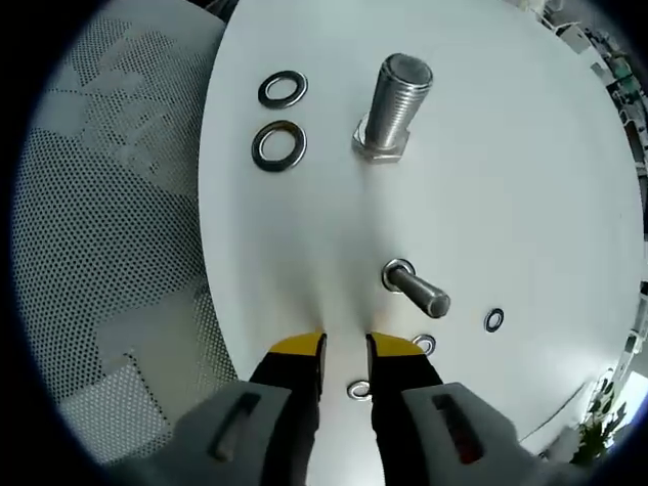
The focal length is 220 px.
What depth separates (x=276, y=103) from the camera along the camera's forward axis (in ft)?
0.401

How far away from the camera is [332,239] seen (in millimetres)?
122

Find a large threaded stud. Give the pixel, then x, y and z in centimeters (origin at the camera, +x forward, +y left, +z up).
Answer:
[395, 105], at (6.6, -2.6, 5.2)

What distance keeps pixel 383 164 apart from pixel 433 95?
7.3cm

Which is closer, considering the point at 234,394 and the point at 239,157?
the point at 234,394

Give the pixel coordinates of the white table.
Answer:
(508, 181)

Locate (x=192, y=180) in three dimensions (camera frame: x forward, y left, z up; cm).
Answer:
(15.0, 11.0, 5.1)

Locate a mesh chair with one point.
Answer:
(109,253)

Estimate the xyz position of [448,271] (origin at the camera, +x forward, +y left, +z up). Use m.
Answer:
(0.116, -0.076, -0.018)

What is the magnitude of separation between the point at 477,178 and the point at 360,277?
102mm

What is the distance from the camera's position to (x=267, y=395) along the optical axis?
5.7cm

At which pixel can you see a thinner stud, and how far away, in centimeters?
[417,290], 7.2 centimeters

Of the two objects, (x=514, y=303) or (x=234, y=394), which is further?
(x=514, y=303)

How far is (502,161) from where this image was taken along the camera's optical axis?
0.110m

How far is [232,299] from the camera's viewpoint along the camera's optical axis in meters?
0.129

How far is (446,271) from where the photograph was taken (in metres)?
0.116

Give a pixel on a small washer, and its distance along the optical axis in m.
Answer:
(358, 389), 0.123 m

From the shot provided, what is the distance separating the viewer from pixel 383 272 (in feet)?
0.391

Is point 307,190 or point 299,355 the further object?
point 307,190

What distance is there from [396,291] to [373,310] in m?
0.018

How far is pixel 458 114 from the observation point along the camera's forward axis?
11.2cm

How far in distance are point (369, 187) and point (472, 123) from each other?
98 millimetres
